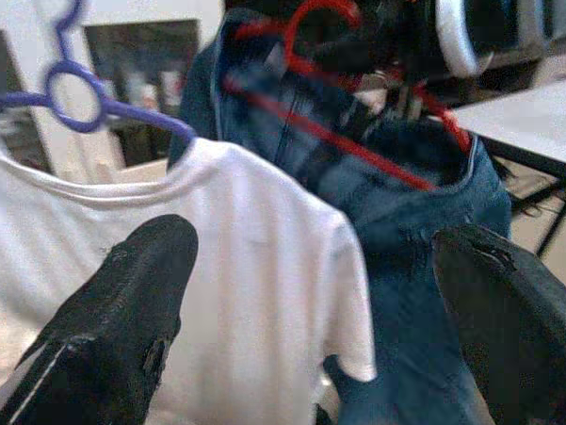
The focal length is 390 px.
Between the surface at (242, 377) and the surface at (561, 302), the distance is 35.6 centimetres.
The camera sees the surface at (398, 29) at a depth of 23.6 centimetres.
The surface at (561, 302) sits 6.5 centimetres from the camera.
The camera sees the surface at (71, 246) at a depth of 31.4 centimetres.
Measured from the camera, the surface at (243, 254) is 30.0 centimetres away.
Straight-line distance, the surface at (398, 29) to the surface at (243, 254): 19.0 centimetres.
